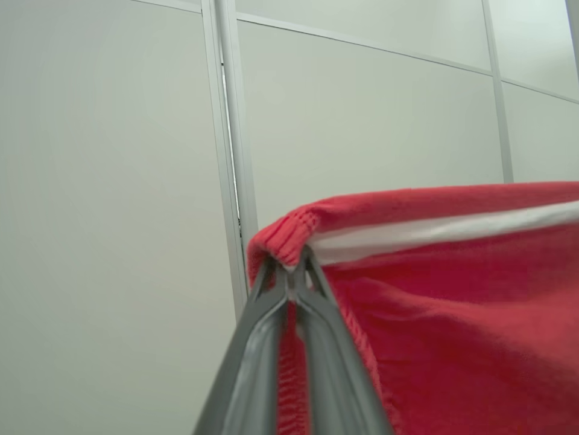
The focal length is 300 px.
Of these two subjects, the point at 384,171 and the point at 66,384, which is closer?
the point at 66,384

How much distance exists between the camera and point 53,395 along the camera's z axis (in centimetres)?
47.7

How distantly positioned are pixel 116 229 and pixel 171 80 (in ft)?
1.035

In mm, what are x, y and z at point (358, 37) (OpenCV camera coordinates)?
(190, -493, 816)

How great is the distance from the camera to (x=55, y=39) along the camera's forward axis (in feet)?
1.701

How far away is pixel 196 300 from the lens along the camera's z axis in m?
0.602

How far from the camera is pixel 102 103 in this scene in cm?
54.7

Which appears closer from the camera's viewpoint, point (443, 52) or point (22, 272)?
point (22, 272)

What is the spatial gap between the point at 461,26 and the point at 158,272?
4.024 ft

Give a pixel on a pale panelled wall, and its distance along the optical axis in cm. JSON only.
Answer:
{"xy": [60, 211], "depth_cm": 50.8}

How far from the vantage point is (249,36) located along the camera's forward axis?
2.219ft

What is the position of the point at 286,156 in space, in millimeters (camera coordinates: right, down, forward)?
(-7, -143, 705)

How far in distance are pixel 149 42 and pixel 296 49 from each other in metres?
0.331

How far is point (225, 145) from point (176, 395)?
521 millimetres

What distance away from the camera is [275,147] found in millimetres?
694

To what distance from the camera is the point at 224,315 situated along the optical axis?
0.625 metres

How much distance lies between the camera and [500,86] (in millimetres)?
1019

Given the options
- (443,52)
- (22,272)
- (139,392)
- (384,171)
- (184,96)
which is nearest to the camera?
(22,272)
